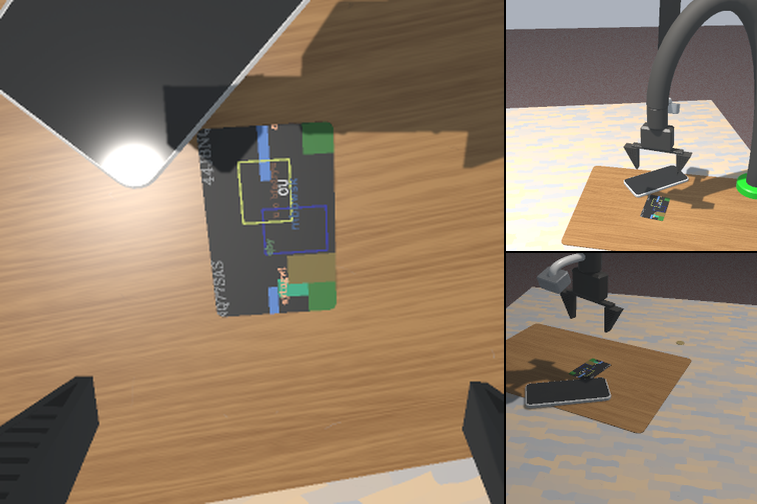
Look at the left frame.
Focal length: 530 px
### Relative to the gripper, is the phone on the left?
Yes

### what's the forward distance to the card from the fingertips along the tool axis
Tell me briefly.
Around 0.104 meters forward.

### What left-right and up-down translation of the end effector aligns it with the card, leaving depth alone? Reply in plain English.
0.005 meters left and 0.007 meters up in the end effector's frame.

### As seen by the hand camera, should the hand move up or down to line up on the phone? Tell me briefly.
Shift up, then it points at the phone.

